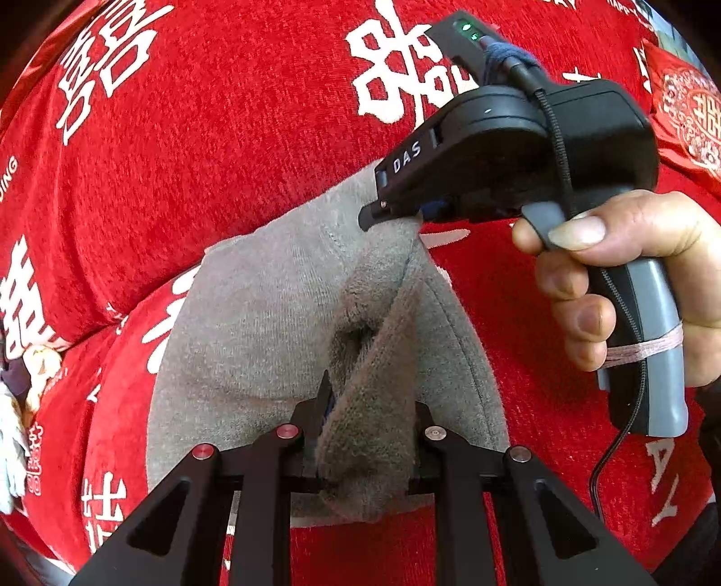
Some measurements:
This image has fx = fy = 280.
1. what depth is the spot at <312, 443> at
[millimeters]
~77 millimeters
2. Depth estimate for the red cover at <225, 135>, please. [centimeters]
~23.1 centimeters
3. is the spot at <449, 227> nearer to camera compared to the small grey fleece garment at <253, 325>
no
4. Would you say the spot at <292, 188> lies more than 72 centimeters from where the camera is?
no
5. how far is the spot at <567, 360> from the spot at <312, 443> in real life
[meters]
~0.154 meters
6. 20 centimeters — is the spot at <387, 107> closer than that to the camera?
no
